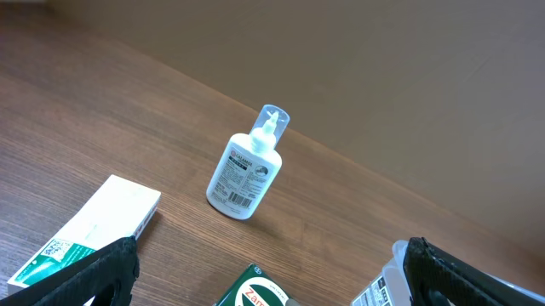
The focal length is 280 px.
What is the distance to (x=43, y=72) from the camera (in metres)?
0.393

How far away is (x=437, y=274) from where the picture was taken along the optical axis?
0.252 feet

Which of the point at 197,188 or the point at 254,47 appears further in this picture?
the point at 254,47

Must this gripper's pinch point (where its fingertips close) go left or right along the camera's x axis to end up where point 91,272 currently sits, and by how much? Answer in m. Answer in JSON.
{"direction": "left", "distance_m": 0.047}

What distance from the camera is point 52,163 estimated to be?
0.281 metres

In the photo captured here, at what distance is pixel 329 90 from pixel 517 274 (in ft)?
1.767

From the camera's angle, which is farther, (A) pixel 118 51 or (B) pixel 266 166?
(A) pixel 118 51

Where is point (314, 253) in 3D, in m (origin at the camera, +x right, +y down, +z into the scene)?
(0.052, 0.126, 0.349)

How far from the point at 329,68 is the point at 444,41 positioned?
0.214 meters

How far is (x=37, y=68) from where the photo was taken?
15.46 inches

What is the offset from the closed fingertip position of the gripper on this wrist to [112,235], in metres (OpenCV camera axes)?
(-0.128, 0.032, 0.125)

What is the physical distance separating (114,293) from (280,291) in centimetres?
19.7

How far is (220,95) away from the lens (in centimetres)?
60.5

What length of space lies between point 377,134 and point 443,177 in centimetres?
19.0

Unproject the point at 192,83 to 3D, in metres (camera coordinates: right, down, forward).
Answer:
(-0.172, -0.150, 0.589)

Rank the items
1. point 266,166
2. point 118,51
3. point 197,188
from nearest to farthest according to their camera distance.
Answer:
point 266,166 < point 197,188 < point 118,51

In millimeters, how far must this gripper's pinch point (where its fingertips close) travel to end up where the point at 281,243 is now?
254

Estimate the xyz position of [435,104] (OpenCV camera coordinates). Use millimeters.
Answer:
(331, -102, 560)

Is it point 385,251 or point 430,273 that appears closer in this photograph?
point 430,273

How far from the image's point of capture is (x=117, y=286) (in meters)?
0.083

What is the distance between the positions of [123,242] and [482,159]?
71.9 centimetres

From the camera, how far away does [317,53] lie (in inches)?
21.62

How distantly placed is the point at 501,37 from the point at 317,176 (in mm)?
411

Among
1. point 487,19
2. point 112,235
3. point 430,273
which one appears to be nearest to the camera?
point 430,273

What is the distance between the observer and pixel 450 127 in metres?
0.578

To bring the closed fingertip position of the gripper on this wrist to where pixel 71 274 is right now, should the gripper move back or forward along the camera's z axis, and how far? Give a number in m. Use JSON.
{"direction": "back", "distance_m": 0.029}

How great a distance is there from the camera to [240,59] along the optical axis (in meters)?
0.576
